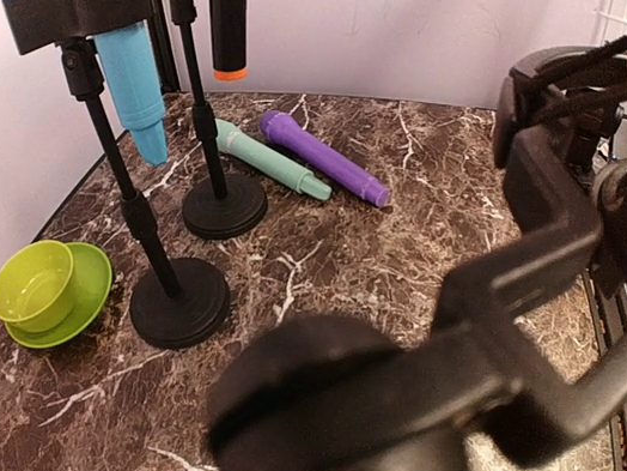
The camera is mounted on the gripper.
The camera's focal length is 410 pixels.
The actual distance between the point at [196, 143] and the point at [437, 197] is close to 377 mm.
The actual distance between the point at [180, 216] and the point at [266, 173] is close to 132 mm.
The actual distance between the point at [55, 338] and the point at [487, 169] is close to 585 mm.
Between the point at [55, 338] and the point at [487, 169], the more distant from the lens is the point at [487, 169].
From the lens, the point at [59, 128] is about 536 mm away.
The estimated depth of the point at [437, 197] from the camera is 509 mm.
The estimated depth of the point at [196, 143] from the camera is 627 mm.
